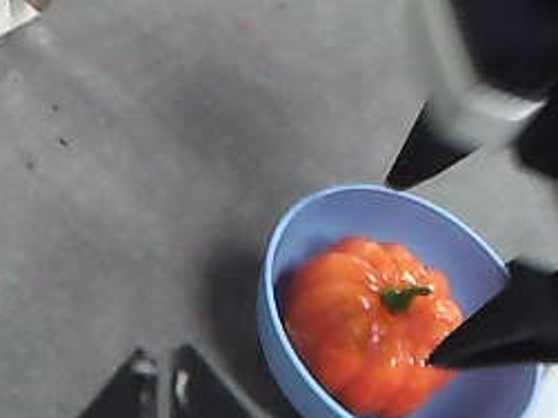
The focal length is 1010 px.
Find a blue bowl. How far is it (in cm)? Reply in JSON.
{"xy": [483, 403], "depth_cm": 46.5}
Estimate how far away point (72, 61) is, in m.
0.56
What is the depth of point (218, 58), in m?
0.60
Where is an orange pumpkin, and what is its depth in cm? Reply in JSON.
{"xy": [367, 307], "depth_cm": 45.3}
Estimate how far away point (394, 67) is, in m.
0.65
